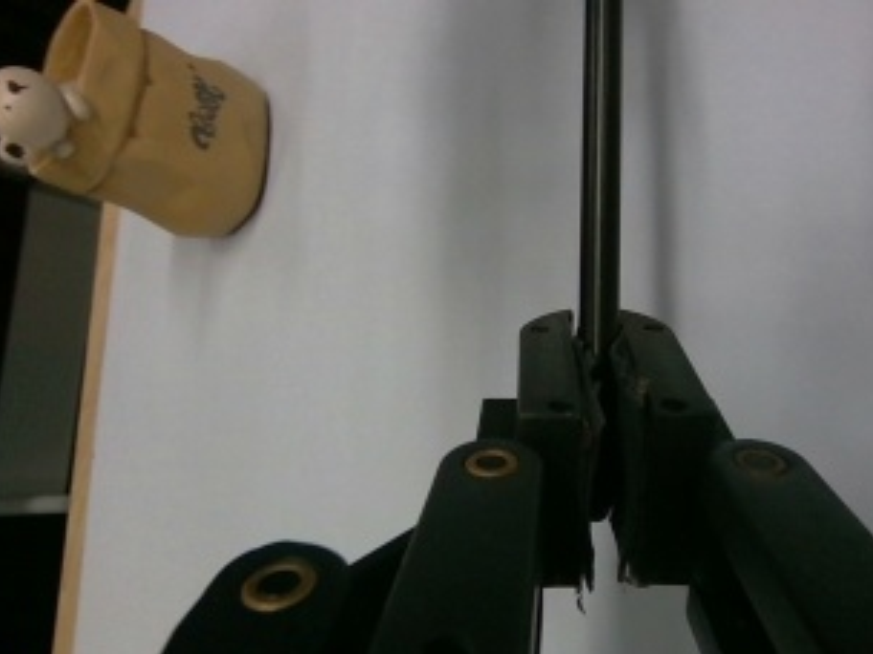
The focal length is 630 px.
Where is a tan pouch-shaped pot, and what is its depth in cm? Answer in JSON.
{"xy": [170, 141], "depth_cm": 26.0}
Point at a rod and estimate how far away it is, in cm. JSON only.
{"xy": [601, 113], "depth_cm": 10.3}
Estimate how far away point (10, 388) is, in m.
1.372
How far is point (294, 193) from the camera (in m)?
0.278
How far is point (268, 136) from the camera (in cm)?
30.1
